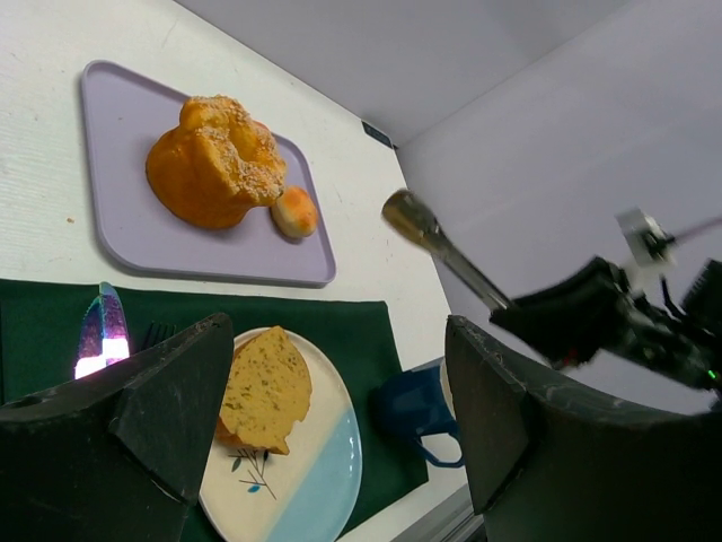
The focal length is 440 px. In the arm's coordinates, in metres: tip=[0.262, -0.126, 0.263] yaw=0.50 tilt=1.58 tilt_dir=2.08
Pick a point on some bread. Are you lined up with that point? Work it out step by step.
Bread: pixel (266, 398)
Where the gripper would land if lowered straight down: (35, 467)
Error right in the picture ≈ 0.138 m
Error up in the picture ≈ 0.083 m
Picture right, in the arm's axes = (cos(yaw), sin(yaw)) = (cos(0.50), sin(0.50)) = (0.878, 0.479)
Picture up, in the arm's axes = (-sin(yaw), cos(yaw)) = (-0.479, 0.878)
Move = error right × picture right + error up × picture up = 0.138 × (0.878, 0.479) + 0.083 × (-0.479, 0.878) = (0.081, 0.139) m
Target = tip + move = (0.262, -0.126) + (0.081, 0.139) = (0.343, 0.013) m
Length of the move = √(0.081² + 0.139²) = 0.161 m
Lined up (within 0.02 m)? 0.161 ≥ 0.02, so no
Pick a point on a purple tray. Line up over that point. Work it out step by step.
Purple tray: pixel (131, 110)
Where the gripper would land if lowered straight down: (35, 467)
Error right in the picture ≈ -0.061 m, after correcting for the viewing angle (in raw pixels, the point is right of the landing spot)
Error up in the picture ≈ 0.326 m
Picture right, in the arm's axes = (cos(yaw), sin(yaw)) = (cos(0.50), sin(0.50)) = (0.878, 0.479)
Picture up, in the arm's axes = (-sin(yaw), cos(yaw)) = (-0.479, 0.878)
Move = error right × picture right + error up × picture up = -0.061 × (0.878, 0.479) + 0.326 × (-0.479, 0.878) = (-0.210, 0.257) m
Target = tip + move = (0.262, -0.126) + (-0.210, 0.257) = (0.052, 0.131) m
Length of the move = √((-0.210)² + 0.257²) = 0.332 m
Lined up before the move (within 0.02 m)? 0.332 ≥ 0.02, so no
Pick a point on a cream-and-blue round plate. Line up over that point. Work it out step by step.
Cream-and-blue round plate: pixel (260, 497)
Where the gripper would land if lowered straight down: (35, 467)
Error right in the picture ≈ 0.167 m
Error up in the picture ≈ 0.012 m, after correcting for the viewing angle (in raw pixels, the point is below the landing spot)
Picture right, in the arm's axes = (cos(yaw), sin(yaw)) = (cos(0.50), sin(0.50)) = (0.878, 0.479)
Picture up, in the arm's axes = (-sin(yaw), cos(yaw)) = (-0.479, 0.878)
Move = error right × picture right + error up × picture up = 0.167 × (0.878, 0.479) + 0.012 × (-0.479, 0.878) = (0.141, 0.091) m
Target = tip + move = (0.262, -0.126) + (0.141, 0.091) = (0.403, -0.035) m
Length of the move = √(0.141² + 0.091²) = 0.168 m
Lined up before the move (within 0.02 m)? 0.168 ≥ 0.02, so no
